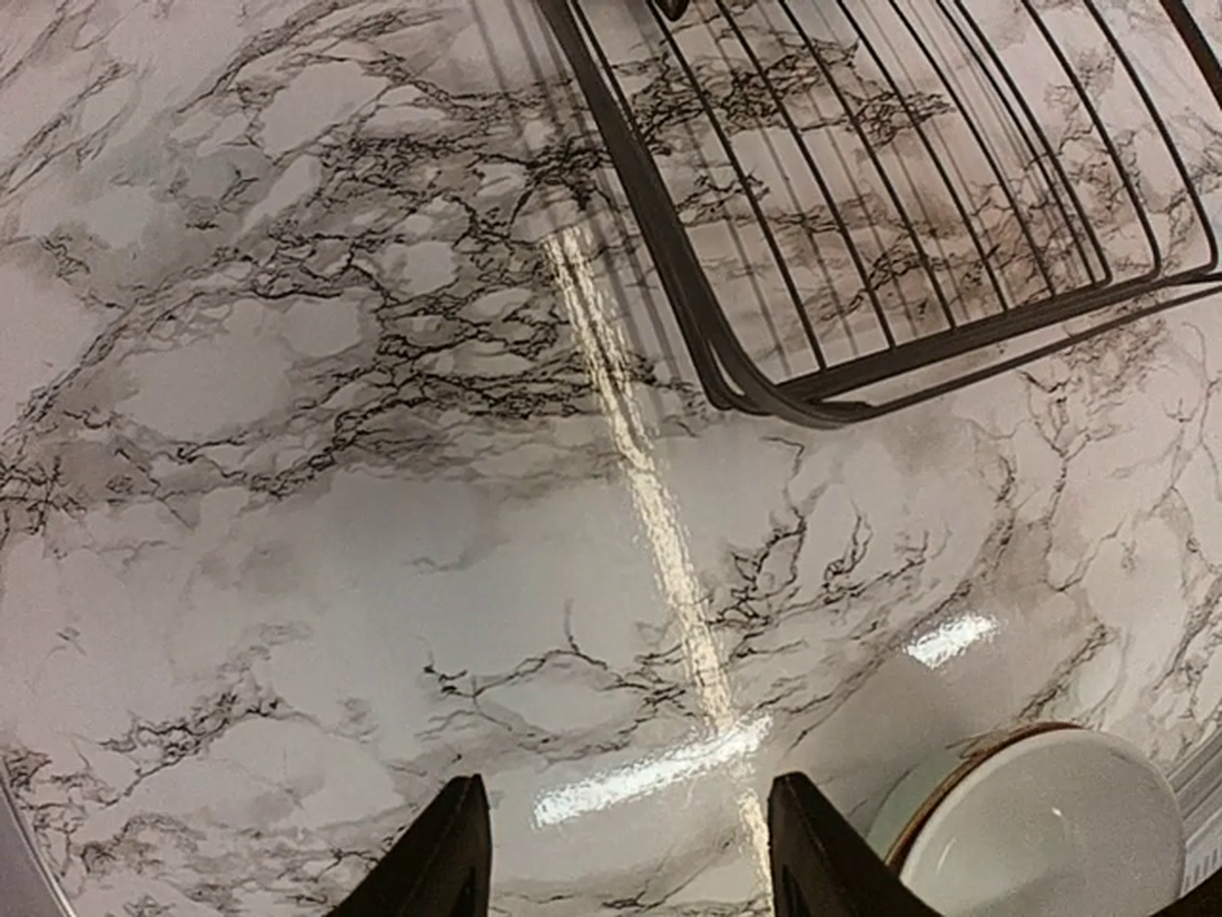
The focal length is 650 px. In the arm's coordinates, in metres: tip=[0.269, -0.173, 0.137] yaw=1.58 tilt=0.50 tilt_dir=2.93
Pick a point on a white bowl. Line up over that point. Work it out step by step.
White bowl: pixel (1054, 820)
Going straight down, the gripper lands at: (587, 648)
Gap right in the image ≈ 0.173 m
Gap up in the image ≈ -0.079 m
Image right, in the arm's axes = (cos(yaw), sin(yaw)) = (cos(1.58), sin(1.58)) = (-0.009, 1.000)
Image up, in the arm's axes = (-sin(yaw), cos(yaw)) = (-1.000, -0.009)
Move = gap right × image right + gap up × image up = 0.173 × (-0.009, 1.000) + (-0.079) × (-1.000, -0.009) = (0.077, 0.174) m
Target = tip + move = (0.269, -0.173) + (0.077, 0.174) = (0.346, 0.001) m
Length of the move = √(0.077² + 0.174²) = 0.190 m
Lined up to begin with (within 0.02 m)? 0.190 ≥ 0.02, so no
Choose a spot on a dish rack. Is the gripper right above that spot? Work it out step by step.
Dish rack: pixel (898, 199)
Going straight down, the gripper lands at: (587, 648)
Gap right in the image ≈ 0.136 m
Gap up in the image ≈ 0.177 m
Image right, in the arm's axes = (cos(yaw), sin(yaw)) = (cos(1.58), sin(1.58)) = (-0.009, 1.000)
Image up, in the arm's axes = (-sin(yaw), cos(yaw)) = (-1.000, -0.009)
Move = gap right × image right + gap up × image up = 0.136 × (-0.009, 1.000) + 0.177 × (-1.000, -0.009) = (-0.178, 0.134) m
Target = tip + move = (0.269, -0.173) + (-0.178, 0.134) = (0.091, -0.039) m
Length of the move = √((-0.178)² + 0.134²) = 0.223 m
Lined up (within 0.02 m)? 0.223 ≥ 0.02, so no
